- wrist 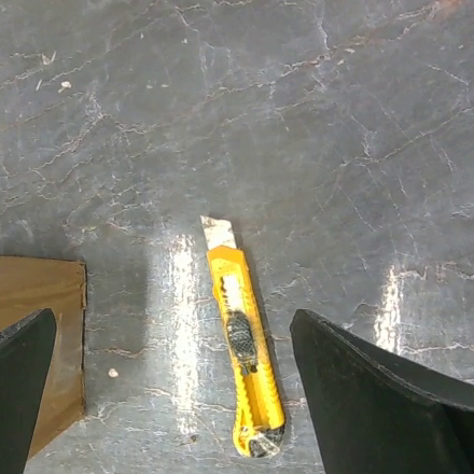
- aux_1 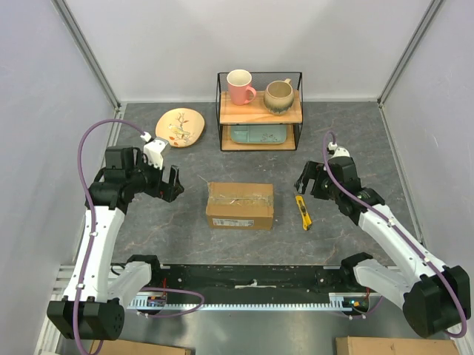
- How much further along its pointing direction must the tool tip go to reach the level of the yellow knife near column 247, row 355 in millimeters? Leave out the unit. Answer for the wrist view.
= 37
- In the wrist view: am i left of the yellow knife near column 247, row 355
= yes
